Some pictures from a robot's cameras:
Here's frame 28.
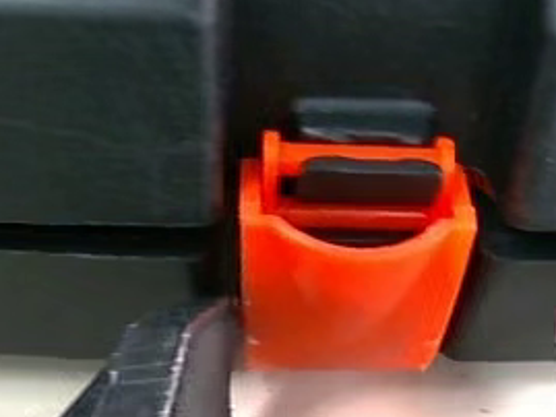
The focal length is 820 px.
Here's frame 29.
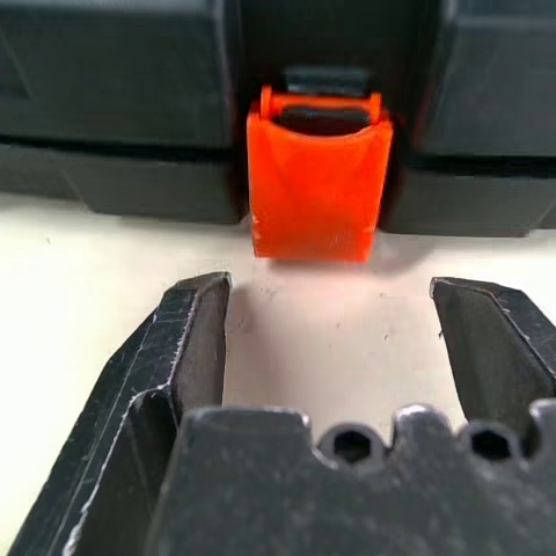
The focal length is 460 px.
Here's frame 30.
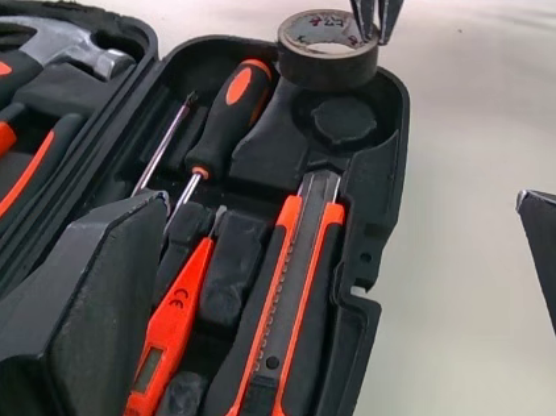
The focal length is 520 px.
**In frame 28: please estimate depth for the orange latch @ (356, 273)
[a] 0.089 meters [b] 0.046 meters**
a

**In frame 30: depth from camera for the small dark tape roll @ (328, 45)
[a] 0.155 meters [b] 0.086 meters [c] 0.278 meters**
c

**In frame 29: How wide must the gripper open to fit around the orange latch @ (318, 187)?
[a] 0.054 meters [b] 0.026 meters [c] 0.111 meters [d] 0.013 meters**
b

